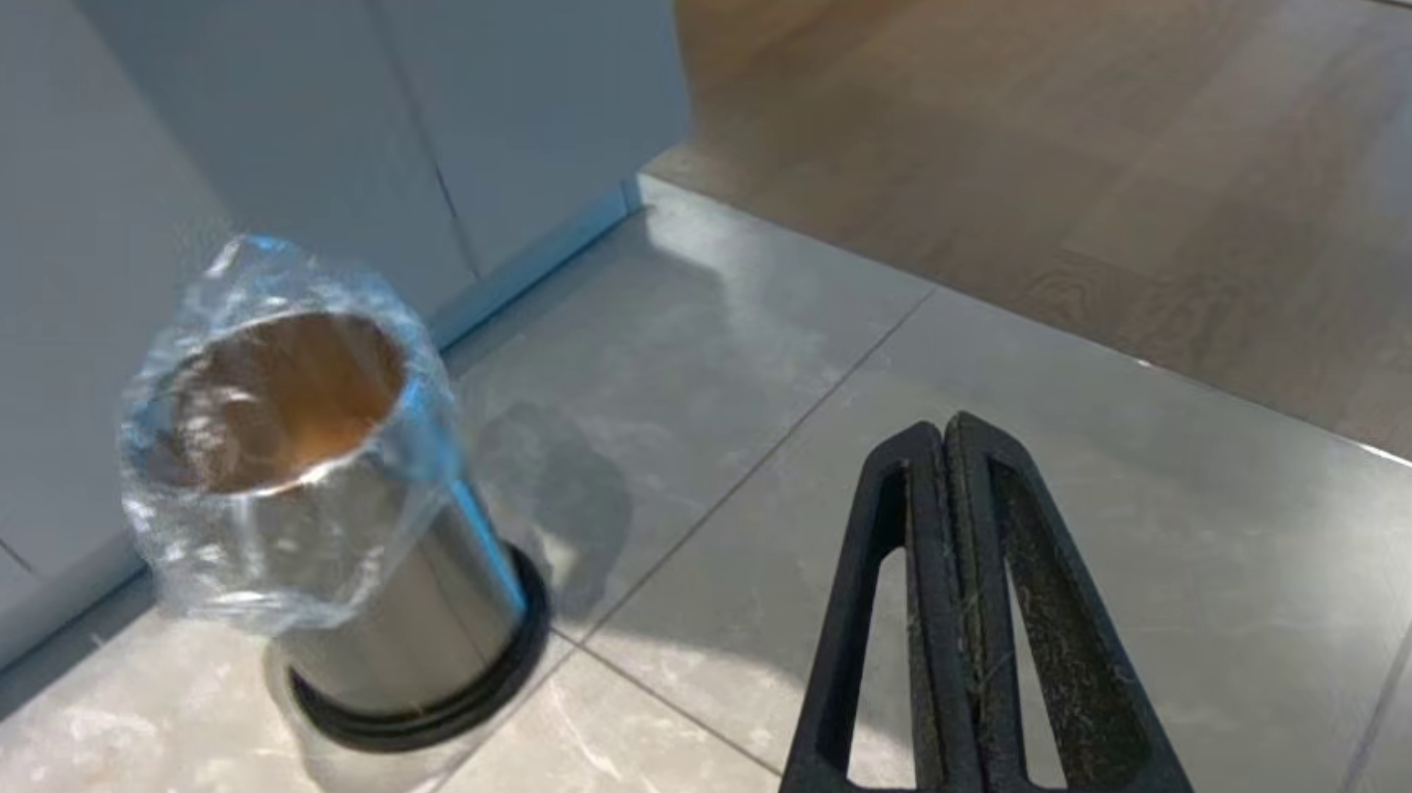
> Can the camera see the trash bin right now? (yes/no)
Yes.
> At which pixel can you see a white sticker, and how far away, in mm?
White sticker not found.
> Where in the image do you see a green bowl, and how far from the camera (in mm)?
Not in this picture.
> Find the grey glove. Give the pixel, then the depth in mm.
Not in this picture.
